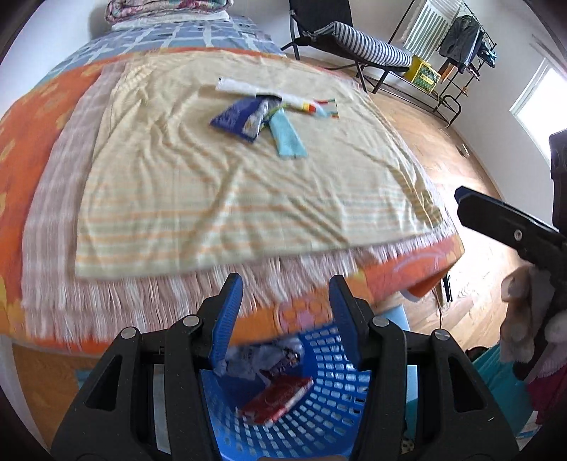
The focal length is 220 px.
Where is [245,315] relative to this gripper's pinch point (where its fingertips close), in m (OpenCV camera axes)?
(-0.030, 0.037, 0.029)

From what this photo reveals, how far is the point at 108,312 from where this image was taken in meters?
0.120

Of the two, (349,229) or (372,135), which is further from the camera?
(372,135)

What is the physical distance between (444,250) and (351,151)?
22.9 cm

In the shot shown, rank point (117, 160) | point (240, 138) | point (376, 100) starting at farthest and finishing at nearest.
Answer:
point (376, 100), point (240, 138), point (117, 160)

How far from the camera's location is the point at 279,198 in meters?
0.213

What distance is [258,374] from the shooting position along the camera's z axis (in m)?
0.356

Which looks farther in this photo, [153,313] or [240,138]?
[240,138]

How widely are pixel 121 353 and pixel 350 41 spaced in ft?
3.765

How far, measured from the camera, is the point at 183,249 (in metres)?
0.163

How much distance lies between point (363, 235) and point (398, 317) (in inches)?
18.09

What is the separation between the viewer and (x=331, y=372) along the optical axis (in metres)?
0.309

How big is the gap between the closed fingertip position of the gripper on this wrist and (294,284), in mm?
58

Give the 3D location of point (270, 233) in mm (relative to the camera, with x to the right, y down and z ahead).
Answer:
(-13, 8, 195)

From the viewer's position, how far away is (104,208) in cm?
14.9

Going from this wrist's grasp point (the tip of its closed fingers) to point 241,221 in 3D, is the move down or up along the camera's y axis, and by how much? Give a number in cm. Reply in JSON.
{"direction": "up", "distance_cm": 3.7}

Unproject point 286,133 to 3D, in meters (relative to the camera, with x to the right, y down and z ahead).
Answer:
(0.002, -0.115, 0.262)

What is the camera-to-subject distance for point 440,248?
292 millimetres

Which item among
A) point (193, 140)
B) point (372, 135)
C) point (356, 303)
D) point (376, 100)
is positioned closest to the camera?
point (356, 303)

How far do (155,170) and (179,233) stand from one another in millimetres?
75

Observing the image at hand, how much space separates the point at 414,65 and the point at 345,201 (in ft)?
6.924

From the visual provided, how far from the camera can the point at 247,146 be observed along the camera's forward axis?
236 millimetres

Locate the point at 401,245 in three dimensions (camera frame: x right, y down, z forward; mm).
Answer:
(152, 28, 254)

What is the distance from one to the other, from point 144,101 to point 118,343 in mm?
310

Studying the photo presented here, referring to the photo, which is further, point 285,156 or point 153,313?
point 285,156

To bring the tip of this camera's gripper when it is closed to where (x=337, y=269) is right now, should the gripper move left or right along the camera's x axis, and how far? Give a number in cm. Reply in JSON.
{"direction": "right", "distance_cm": 5.2}

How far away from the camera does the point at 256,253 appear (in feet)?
0.599
